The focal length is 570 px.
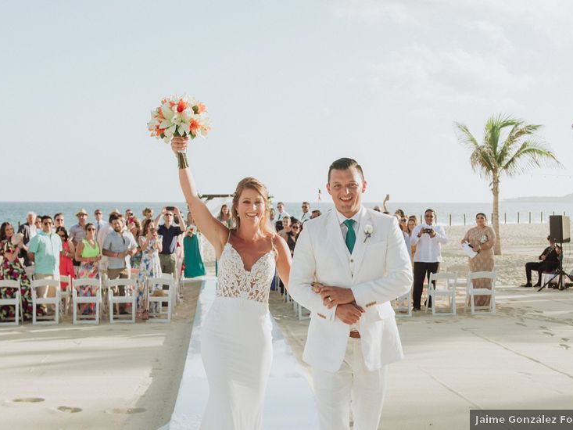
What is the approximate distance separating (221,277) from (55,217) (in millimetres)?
9777

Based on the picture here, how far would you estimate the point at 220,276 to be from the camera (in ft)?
12.5

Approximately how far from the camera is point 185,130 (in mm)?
3770

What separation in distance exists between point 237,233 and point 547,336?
681cm

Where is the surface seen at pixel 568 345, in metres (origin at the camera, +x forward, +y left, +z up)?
(8.23, -3.98, -1.85)

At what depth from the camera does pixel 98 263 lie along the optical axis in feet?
35.2

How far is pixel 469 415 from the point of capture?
5.23m

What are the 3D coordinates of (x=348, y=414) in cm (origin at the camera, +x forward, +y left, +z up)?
(307, -33, -107)

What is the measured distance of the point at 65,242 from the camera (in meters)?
12.2

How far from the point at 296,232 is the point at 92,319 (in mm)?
4673

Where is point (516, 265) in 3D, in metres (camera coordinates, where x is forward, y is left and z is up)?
(20.28, -8.01, -1.76)

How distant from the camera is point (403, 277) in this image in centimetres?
306

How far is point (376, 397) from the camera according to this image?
3.06 m

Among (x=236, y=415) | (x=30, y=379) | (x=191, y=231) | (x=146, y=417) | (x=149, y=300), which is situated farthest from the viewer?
(x=191, y=231)

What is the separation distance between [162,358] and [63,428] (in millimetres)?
2596

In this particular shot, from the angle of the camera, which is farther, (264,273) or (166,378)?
(166,378)

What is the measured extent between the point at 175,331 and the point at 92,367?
7.84 feet

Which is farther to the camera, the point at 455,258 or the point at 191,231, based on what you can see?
the point at 455,258

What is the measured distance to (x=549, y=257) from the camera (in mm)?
14890

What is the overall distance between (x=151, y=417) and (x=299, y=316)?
504 cm

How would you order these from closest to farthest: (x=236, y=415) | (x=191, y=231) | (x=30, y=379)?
(x=236, y=415) → (x=30, y=379) → (x=191, y=231)

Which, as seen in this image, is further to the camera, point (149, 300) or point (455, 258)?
point (455, 258)

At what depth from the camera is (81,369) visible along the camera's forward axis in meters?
6.88
